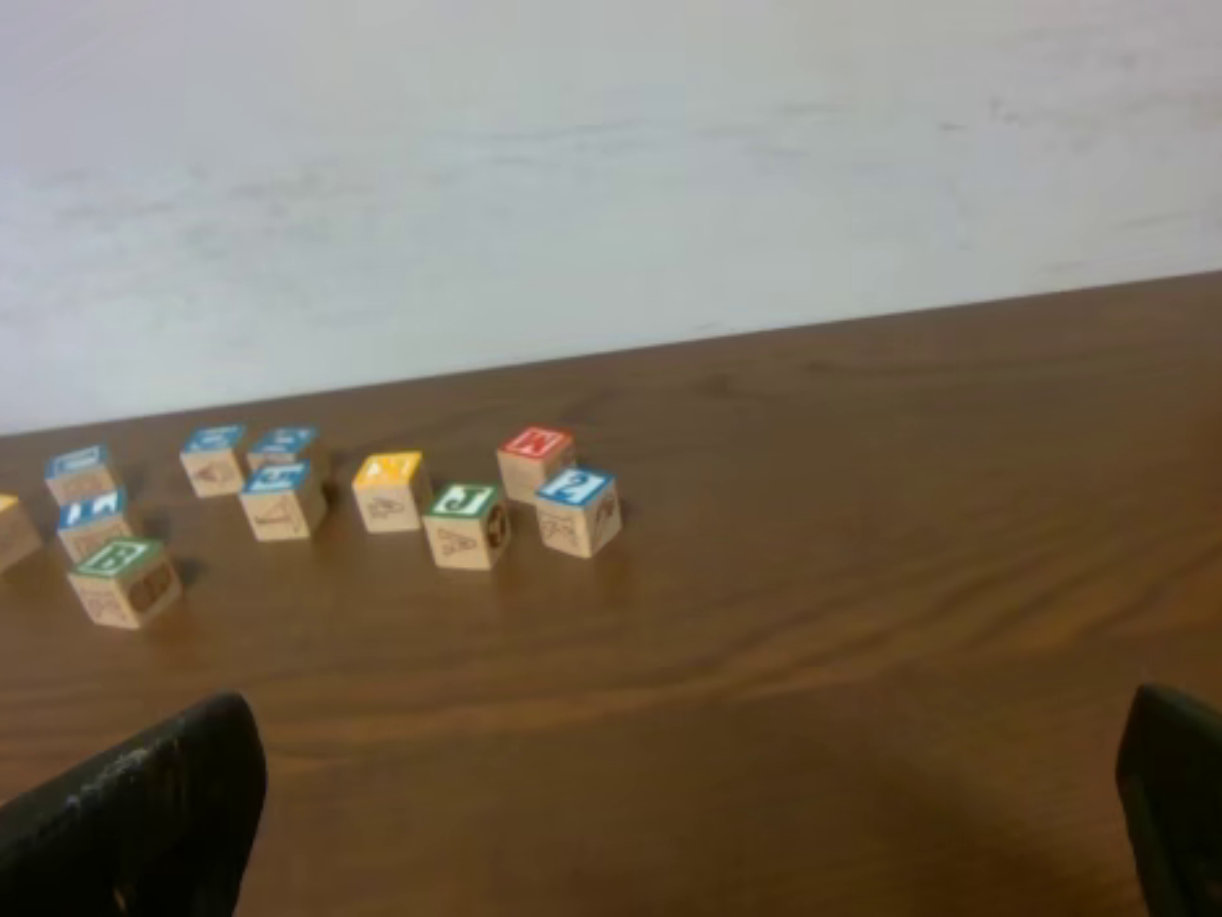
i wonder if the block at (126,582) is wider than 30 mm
Yes.
